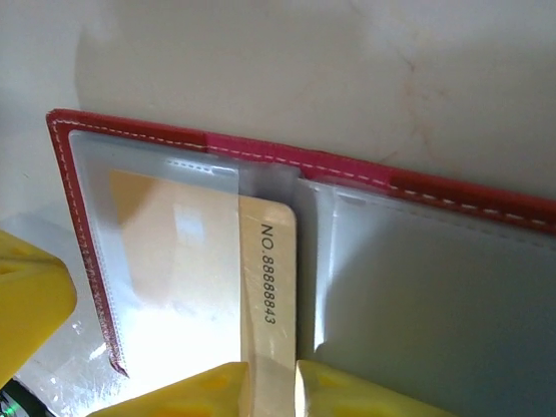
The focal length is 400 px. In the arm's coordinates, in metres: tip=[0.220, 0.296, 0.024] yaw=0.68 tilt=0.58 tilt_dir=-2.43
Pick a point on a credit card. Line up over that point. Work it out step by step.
Credit card: at (267, 301)
Where the gripper would land: (283, 369)
Error right in the picture ≈ -0.004 m
Error up in the picture ≈ 0.019 m
Picture right, in the arm's axes = (cos(yaw), sin(yaw)) = (cos(0.68), sin(0.68)) = (0.778, 0.629)
Picture up, in the arm's axes = (-sin(yaw), cos(yaw)) = (-0.629, 0.778)
Move = error right × picture right + error up × picture up = -0.004 × (0.778, 0.629) + 0.019 × (-0.629, 0.778) = (-0.015, 0.012) m
Target = tip + move = (0.220, 0.296) + (-0.015, 0.012) = (0.205, 0.308) m
Length of the move = √((-0.015)² + 0.012²) = 0.019 m
Lined up already (within 0.02 m)? 0.019 < 0.02, so yes
